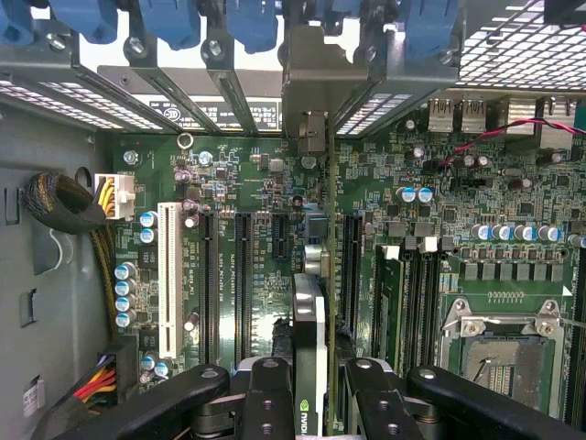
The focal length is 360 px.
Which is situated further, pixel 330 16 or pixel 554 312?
pixel 554 312

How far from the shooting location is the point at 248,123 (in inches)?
6.72

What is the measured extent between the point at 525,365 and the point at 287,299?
0.495ft

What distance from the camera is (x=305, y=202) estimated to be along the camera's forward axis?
0.678 feet

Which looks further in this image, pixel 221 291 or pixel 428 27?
pixel 221 291

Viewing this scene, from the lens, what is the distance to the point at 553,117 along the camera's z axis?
178 mm

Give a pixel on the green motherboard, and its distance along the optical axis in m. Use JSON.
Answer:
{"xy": [247, 175], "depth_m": 0.204}

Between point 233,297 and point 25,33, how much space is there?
0.507ft

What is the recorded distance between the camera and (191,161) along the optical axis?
20.3 cm

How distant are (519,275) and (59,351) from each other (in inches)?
9.81

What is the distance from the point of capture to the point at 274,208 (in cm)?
20.7

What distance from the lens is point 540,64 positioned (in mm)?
138

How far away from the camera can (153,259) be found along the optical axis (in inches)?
8.01

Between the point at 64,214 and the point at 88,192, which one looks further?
the point at 88,192

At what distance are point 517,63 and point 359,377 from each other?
5.15 inches

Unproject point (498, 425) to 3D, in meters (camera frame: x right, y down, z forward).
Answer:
(0.046, 0.045, 0.079)

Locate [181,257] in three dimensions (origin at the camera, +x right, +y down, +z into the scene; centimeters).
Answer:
(-6.3, 1.9, 20.4)

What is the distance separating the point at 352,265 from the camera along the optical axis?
20.8 centimetres
